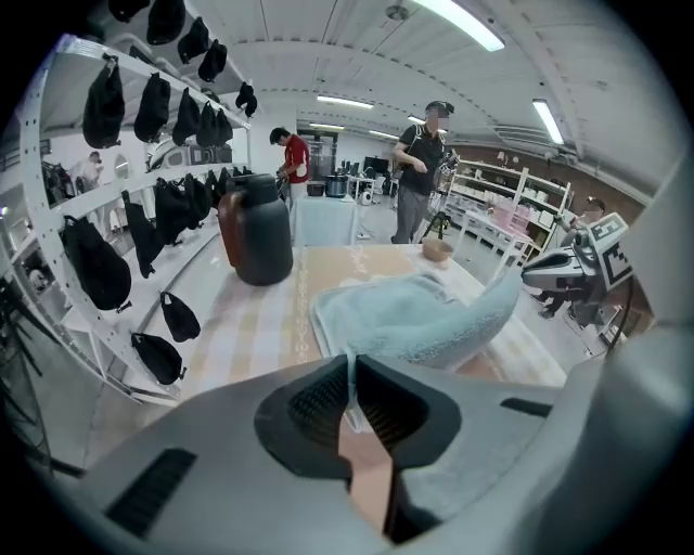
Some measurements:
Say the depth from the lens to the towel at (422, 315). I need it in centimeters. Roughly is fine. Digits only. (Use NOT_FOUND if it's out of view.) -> 29
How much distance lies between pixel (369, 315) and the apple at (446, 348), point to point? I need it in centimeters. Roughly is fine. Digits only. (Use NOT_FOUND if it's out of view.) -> NOT_FOUND
